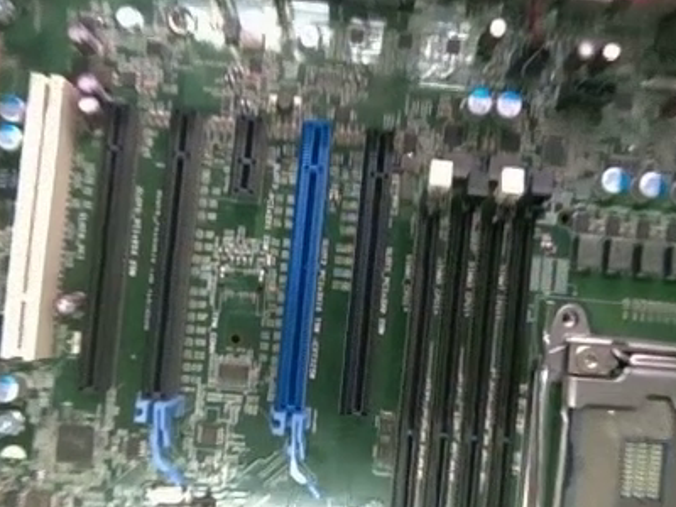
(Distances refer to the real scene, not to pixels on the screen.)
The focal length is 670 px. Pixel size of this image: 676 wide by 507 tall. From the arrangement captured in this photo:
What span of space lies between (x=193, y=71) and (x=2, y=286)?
9.1 cm

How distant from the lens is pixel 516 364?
0.692 ft

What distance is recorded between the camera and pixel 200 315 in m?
0.213

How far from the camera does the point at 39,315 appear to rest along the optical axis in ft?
0.662

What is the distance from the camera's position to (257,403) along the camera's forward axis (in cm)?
21.1

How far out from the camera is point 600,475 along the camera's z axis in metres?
0.208

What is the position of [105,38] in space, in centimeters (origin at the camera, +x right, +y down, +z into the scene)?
(-7.5, -6.9, 21.9)

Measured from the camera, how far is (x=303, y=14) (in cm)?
22.0

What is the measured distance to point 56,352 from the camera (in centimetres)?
20.9

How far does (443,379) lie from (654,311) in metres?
0.073

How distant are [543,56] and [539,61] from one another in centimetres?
1.0

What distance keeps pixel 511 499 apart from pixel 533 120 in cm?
12.3

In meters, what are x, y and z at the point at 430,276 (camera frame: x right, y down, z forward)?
(0.030, 0.007, 0.213)

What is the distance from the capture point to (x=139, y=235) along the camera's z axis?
213 mm

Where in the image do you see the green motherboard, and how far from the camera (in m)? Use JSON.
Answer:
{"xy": [240, 328], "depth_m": 0.212}
